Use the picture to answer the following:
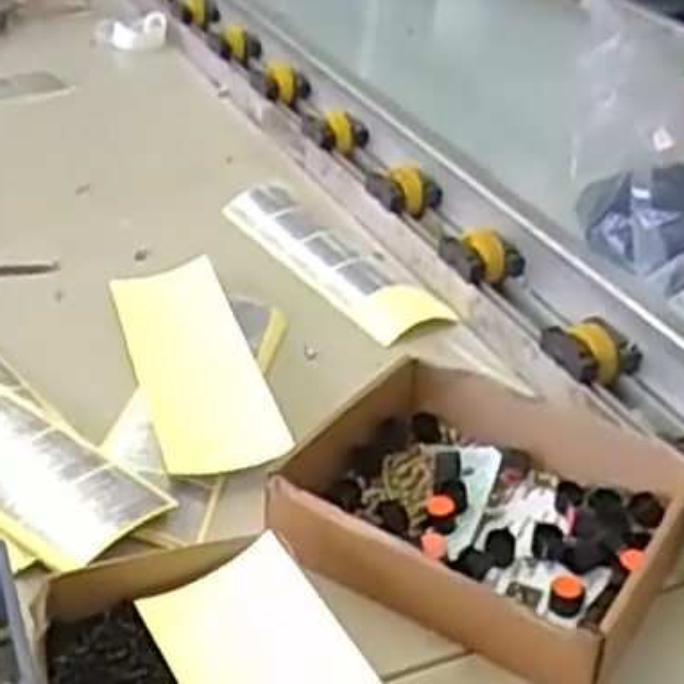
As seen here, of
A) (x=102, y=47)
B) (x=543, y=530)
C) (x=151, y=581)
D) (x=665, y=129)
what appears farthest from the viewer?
(x=102, y=47)

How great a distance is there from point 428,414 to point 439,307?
184 mm

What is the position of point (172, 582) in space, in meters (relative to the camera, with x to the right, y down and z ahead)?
(-0.093, 0.132, 0.645)

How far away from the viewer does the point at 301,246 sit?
1.073 meters

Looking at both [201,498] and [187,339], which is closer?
[201,498]

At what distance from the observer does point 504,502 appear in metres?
0.766

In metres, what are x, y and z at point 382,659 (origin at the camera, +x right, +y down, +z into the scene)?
(0.022, 0.175, 0.654)

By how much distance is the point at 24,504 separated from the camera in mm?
702

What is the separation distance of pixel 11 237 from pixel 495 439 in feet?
1.589

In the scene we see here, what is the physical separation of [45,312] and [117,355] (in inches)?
3.08

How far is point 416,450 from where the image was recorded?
0.791 m

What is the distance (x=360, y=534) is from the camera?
2.192ft

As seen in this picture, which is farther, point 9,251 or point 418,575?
point 9,251

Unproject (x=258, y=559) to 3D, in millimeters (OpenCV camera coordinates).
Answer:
(-46, 119, 643)

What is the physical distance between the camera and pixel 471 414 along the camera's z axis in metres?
0.821

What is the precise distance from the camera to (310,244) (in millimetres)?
1070

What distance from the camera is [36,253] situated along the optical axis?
3.350 ft

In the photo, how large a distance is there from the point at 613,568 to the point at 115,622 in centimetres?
29.6

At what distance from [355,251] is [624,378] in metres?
0.296

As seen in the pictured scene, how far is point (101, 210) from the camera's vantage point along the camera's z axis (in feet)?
3.850

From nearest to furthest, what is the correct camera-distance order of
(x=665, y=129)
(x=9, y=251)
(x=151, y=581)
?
(x=151, y=581), (x=665, y=129), (x=9, y=251)
